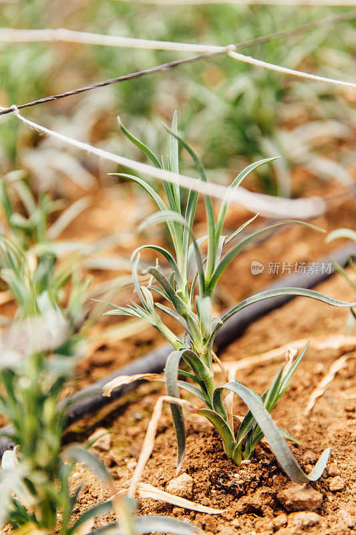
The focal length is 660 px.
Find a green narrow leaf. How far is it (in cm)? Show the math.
Position in the image: (208, 204)
Edge pixels: (165, 124), (209, 278)
Size in pixels = √((209 - 165)² + (278 - 124)²) = 160 px
Real size ≈ 7.3 cm
Distance = focal length × real size / size in pixels = 660 × 7.3 / 160 = 30.1 cm
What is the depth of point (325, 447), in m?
0.341
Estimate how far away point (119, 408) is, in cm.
41.0
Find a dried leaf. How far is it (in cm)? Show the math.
Position in the image: (151, 437)
Edge pixels: (127, 495), (174, 397)
Size in pixels = √((174 - 127)² + (495 - 397)²) = 109 px
Real size ≈ 4.8 cm
Distance = focal length × real size / size in pixels = 660 × 4.8 / 109 = 29.1 cm
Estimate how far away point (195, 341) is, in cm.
31.7
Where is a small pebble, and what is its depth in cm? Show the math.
Position in the image: (300, 497)
Edge pixels: (277, 496), (322, 499)
Size in pixels = √((322 - 277)² + (499 - 496)²) = 45 px
Real size ≈ 2.1 cm
Distance = focal length × real size / size in pixels = 660 × 2.1 / 45 = 30.8 cm
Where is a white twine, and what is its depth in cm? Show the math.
Position in the image: (198, 185)
Edge pixels: (0, 108), (323, 212)
Size in pixels = √((323 - 0)² + (212 - 108)²) = 339 px
Real size ≈ 15.2 cm
Distance = focal length × real size / size in pixels = 660 × 15.2 / 339 = 29.6 cm
